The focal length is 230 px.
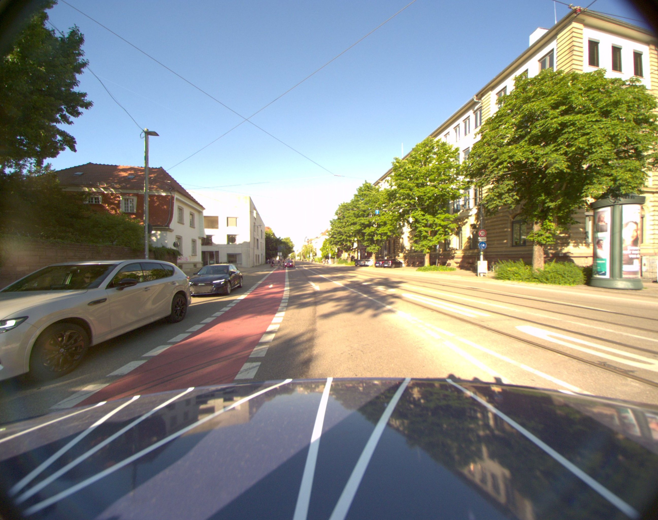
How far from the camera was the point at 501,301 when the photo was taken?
869 cm

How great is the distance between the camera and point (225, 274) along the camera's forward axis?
12.0 m

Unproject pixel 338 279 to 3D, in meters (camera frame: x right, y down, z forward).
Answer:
(0.62, 1.33, 18.44)

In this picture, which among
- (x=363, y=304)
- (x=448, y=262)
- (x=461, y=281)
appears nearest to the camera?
(x=363, y=304)

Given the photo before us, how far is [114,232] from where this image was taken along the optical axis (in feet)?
46.4

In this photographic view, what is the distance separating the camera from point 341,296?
10.3 meters

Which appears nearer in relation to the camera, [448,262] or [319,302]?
[319,302]

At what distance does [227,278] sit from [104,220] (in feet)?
34.9

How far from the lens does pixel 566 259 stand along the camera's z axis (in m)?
17.4

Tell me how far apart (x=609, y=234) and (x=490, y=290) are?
6.09 meters

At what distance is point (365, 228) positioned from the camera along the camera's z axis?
124 ft

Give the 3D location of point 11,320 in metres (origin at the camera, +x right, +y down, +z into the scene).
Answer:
(-3.99, 0.73, 2.89)

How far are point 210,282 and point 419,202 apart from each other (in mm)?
21837

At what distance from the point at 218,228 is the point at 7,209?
34.4 metres

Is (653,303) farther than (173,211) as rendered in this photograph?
No

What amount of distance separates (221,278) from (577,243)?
80.7 feet

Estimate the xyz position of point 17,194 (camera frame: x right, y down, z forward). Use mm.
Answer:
(-15158, -3274, 11201)

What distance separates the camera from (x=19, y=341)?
2812 millimetres

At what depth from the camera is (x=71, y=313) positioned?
11.3 ft

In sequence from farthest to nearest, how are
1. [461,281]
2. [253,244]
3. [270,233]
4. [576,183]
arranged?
[270,233]
[253,244]
[461,281]
[576,183]

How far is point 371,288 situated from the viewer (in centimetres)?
1266

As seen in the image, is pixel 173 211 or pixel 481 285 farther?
pixel 173 211

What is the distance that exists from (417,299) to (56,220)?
17.1 meters
